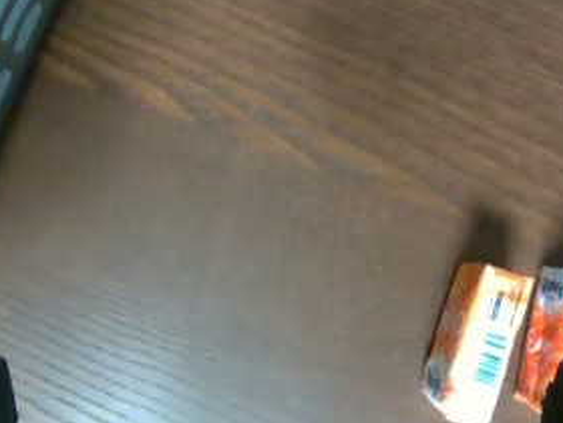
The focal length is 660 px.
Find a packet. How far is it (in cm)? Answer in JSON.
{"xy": [481, 319], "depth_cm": 30.7}
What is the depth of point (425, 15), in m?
0.38
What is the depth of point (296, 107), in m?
0.37
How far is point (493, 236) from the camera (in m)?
0.36
